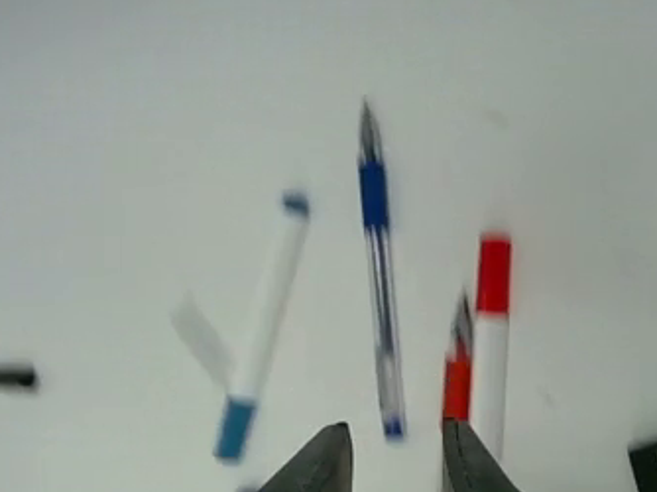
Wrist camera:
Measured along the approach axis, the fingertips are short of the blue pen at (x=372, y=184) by 0.175 m.
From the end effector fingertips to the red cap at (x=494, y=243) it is 0.160 m.
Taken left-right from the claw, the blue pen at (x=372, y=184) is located 0.015 m left.
